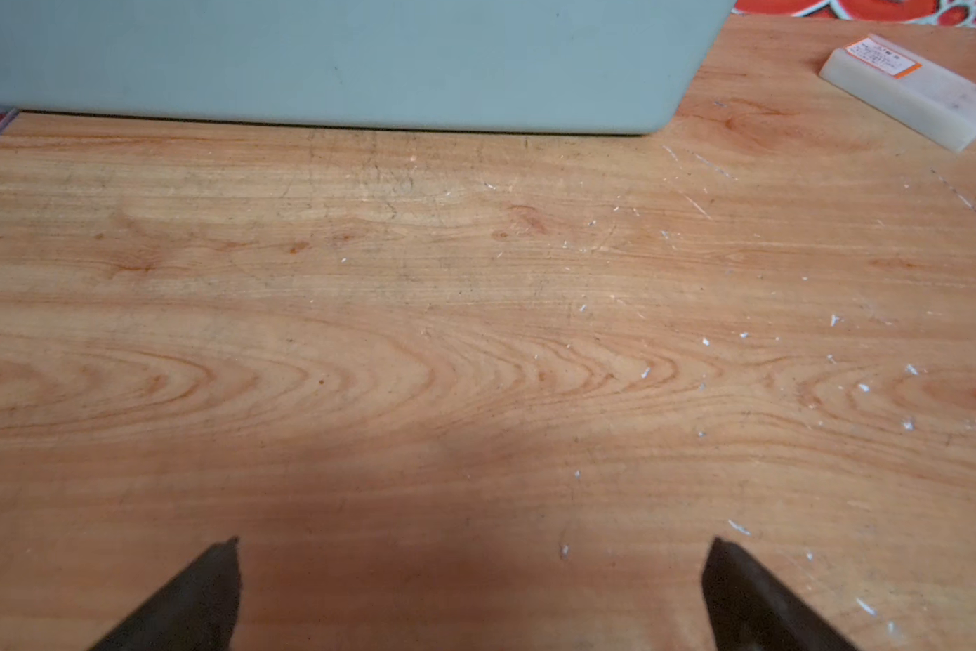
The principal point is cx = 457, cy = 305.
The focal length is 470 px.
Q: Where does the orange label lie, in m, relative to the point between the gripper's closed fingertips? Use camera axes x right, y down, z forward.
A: [0.282, -0.202, 0.224]
